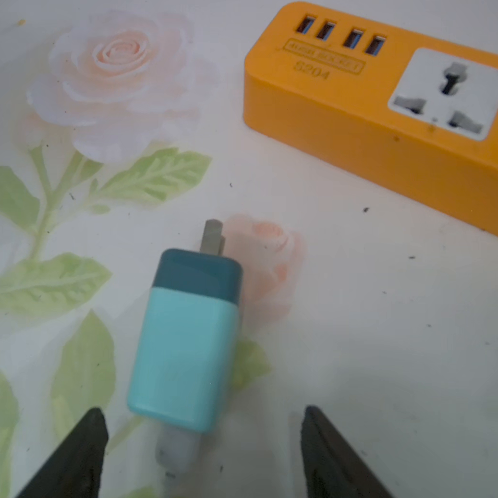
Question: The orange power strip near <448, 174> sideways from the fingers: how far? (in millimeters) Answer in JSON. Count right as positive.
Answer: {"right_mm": 91}

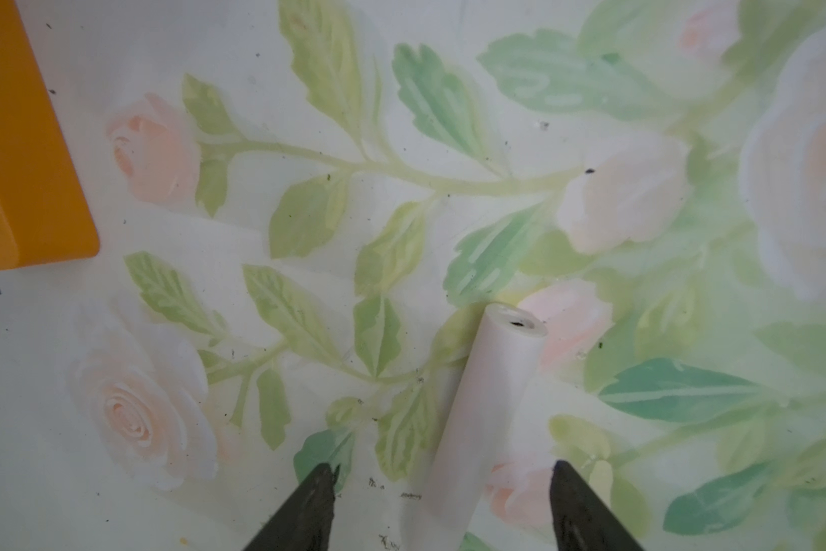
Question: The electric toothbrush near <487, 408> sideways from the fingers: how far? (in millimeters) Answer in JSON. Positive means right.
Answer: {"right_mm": 16}

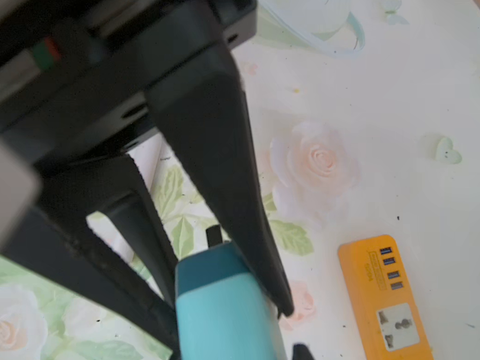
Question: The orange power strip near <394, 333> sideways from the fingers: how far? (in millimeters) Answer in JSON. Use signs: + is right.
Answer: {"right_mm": 143}

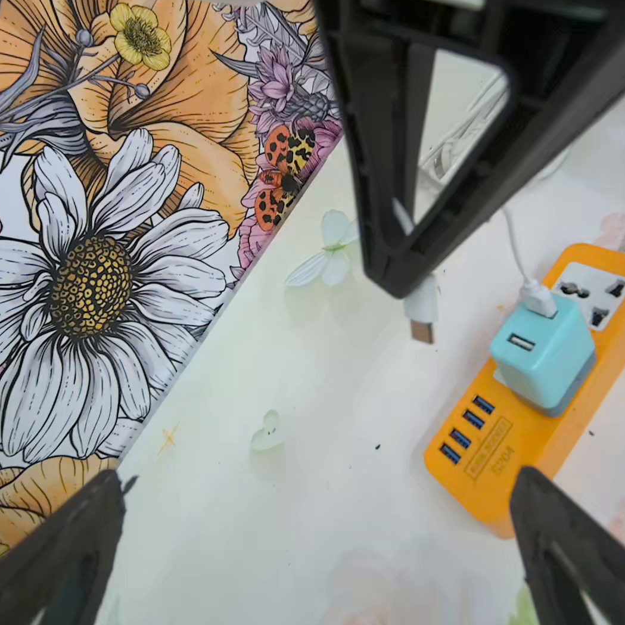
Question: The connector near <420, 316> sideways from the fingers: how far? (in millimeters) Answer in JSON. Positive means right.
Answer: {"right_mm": 28}

